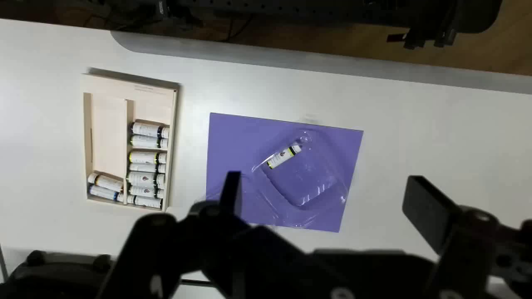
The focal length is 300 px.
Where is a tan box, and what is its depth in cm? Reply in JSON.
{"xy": [150, 86], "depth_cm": 59.8}
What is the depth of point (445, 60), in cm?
140.8
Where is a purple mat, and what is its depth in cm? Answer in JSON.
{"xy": [226, 140], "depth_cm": 66.0}
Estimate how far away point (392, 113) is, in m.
0.640
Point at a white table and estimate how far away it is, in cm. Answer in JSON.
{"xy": [416, 124], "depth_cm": 64.9}
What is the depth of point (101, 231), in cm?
74.4
